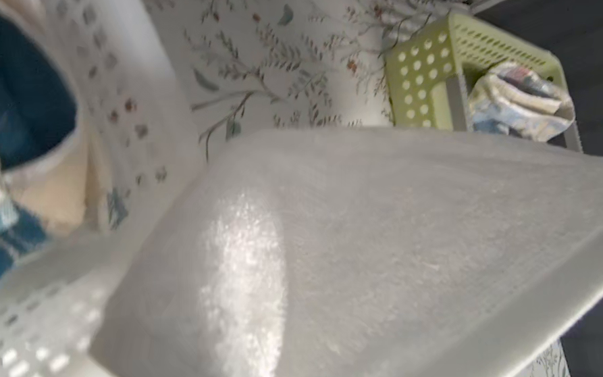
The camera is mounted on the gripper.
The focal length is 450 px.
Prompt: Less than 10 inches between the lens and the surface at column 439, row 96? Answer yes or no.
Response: No.

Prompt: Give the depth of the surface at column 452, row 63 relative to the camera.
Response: About 17.6 inches.

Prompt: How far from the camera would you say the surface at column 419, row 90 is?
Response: About 18.7 inches.

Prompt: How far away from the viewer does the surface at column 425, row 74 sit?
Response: About 18.5 inches.

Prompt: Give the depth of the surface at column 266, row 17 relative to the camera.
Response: About 15.5 inches.

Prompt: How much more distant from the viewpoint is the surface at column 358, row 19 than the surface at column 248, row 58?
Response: About 4.7 inches.

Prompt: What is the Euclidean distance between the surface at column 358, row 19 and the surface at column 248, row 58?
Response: About 6.8 inches.

